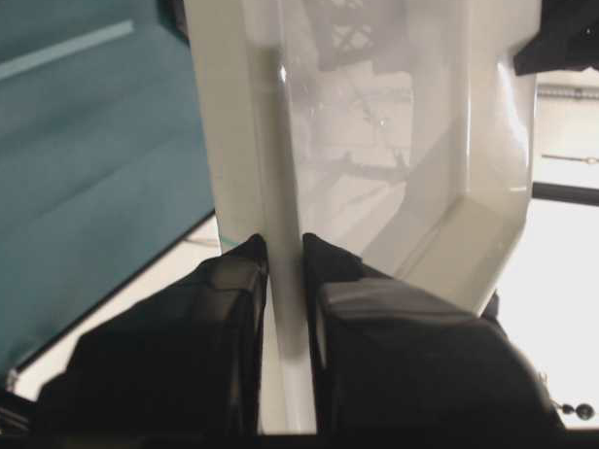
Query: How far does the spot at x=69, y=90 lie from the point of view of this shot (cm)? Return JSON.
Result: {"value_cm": 62.9}
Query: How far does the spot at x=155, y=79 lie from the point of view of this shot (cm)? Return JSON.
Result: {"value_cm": 73.8}
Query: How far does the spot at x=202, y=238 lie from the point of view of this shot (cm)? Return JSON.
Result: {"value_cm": 88.3}
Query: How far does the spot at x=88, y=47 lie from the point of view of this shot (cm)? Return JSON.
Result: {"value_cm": 64.2}
